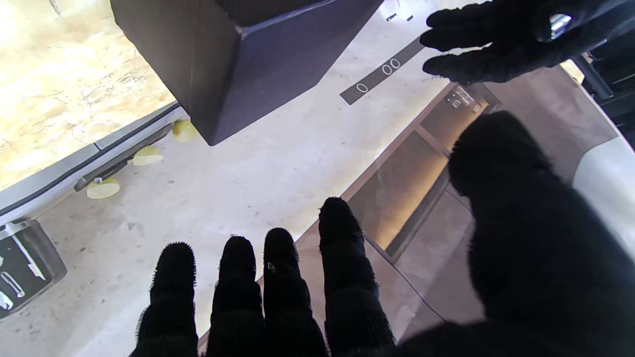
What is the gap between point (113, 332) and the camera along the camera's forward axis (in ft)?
1.210

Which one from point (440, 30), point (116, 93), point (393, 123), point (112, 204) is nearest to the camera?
point (440, 30)

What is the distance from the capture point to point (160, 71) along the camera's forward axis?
23.5 cm

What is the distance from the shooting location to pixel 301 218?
482 millimetres

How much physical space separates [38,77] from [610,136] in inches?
51.37

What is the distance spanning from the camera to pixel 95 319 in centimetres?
36.9

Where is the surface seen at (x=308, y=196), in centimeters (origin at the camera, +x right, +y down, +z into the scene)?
(0.6, 3.5, 50.0)

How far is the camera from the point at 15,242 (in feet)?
1.248

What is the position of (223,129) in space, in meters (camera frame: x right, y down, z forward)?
(-0.071, -0.041, 0.235)

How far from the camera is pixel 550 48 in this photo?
0.205 m

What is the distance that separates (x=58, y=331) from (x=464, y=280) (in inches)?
26.01

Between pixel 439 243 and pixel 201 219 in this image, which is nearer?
pixel 201 219

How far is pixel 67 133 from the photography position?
1.103ft

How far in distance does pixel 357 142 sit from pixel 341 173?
3.40 inches

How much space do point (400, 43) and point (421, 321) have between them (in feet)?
2.271

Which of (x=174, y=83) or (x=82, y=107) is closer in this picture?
(x=174, y=83)

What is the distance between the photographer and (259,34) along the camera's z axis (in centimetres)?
13.7

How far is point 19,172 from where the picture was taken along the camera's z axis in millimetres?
334

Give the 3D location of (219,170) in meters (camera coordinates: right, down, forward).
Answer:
(-0.151, -0.012, 0.474)

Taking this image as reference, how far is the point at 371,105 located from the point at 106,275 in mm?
590

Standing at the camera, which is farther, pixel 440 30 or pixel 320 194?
pixel 320 194

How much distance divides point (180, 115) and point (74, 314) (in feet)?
1.108

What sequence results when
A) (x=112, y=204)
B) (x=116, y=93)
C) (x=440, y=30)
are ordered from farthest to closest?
1. (x=112, y=204)
2. (x=116, y=93)
3. (x=440, y=30)
